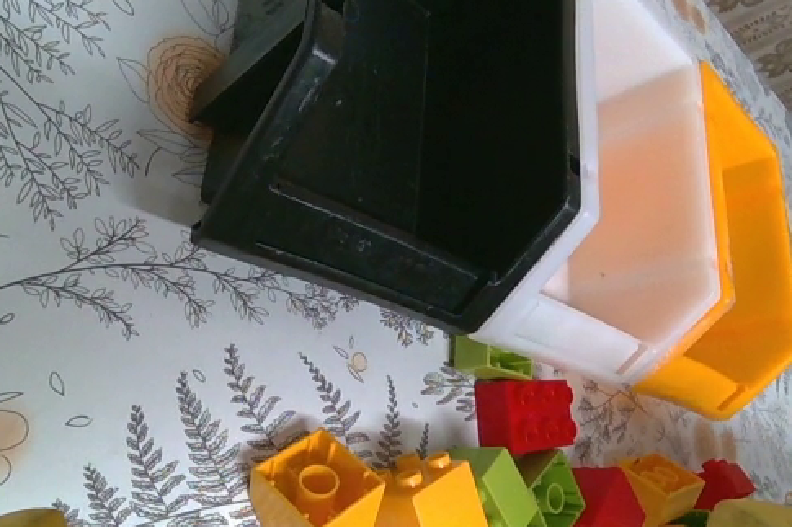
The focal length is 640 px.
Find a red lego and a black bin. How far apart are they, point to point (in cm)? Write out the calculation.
Red lego: pixel (521, 415), depth ≈ 28.2 cm
Black bin: pixel (391, 105), depth ≈ 28.7 cm
Difference in the image plane ≈ 15.1 cm
Depth difference = 28.7 - 28.2 = 0.5 cm
Total distance = √(difference in the image plane² + depth difference²) = √(15.1² + 0.5²) = 15.1 cm
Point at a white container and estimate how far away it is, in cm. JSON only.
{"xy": [622, 284], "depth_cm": 33.5}
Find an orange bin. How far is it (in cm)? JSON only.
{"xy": [753, 341], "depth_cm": 39.2}
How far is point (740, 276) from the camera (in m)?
0.408
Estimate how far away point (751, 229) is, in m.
0.410
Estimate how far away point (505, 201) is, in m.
0.247
